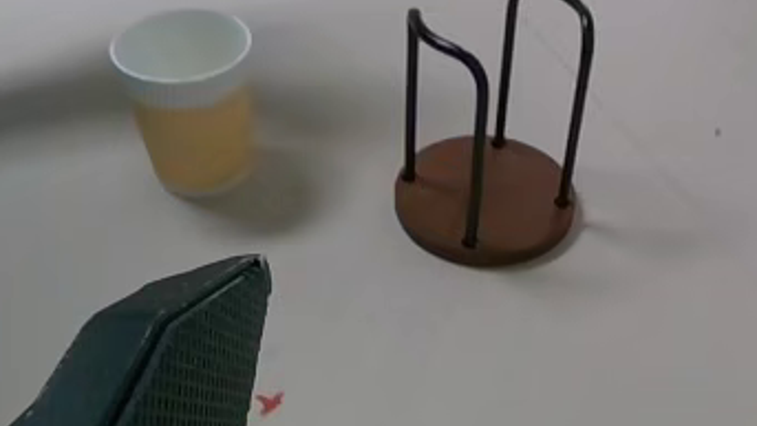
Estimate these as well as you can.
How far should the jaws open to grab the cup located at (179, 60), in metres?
approx. 0.058 metres

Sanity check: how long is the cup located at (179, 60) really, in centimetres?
approx. 10.1 centimetres

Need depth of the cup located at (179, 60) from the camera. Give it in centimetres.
approx. 47.9 centimetres

